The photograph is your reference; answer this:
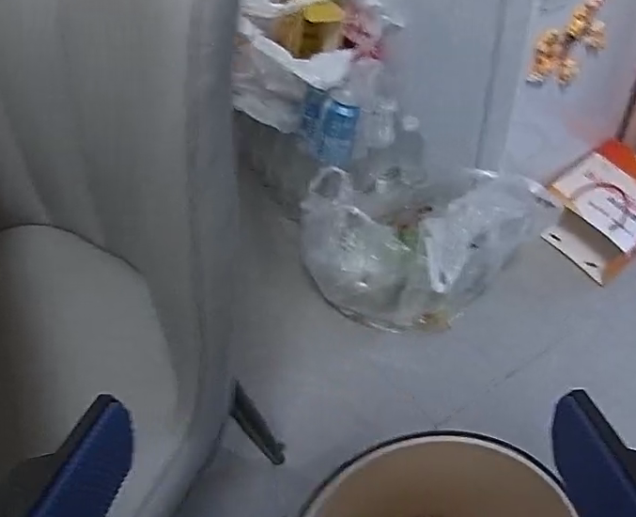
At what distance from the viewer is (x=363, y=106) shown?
0.905 m

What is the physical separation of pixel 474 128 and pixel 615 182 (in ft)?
1.176

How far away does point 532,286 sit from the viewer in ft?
3.396

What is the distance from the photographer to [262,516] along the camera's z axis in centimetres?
80.3

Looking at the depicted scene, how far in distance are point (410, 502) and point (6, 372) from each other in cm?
42.3

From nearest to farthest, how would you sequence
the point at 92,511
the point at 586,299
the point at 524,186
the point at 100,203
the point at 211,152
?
the point at 92,511 < the point at 211,152 < the point at 100,203 < the point at 524,186 < the point at 586,299

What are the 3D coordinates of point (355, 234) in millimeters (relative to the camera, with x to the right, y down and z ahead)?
(58, -37, 892)

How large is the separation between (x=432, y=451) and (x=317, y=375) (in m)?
0.492

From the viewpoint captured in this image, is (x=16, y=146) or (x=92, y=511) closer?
(x=92, y=511)

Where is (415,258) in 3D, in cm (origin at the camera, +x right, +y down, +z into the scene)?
(15.0, 0.1, 88.5)

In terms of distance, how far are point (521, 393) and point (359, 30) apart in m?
0.693

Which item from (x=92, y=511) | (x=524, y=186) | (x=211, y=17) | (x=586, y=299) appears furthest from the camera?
(x=586, y=299)

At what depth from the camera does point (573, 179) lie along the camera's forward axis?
1049mm

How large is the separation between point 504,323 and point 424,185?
11.28 inches

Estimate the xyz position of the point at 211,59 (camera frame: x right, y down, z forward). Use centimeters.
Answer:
(-5.1, -9.4, 26.2)

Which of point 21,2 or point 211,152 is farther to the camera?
point 21,2

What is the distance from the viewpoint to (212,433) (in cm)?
46.8

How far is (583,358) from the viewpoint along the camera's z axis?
0.936 metres

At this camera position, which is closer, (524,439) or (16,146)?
(16,146)

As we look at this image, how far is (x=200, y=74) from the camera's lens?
0.864 feet

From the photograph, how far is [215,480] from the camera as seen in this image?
83.9 cm

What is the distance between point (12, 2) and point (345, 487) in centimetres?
50.3

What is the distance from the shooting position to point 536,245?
1.096 metres
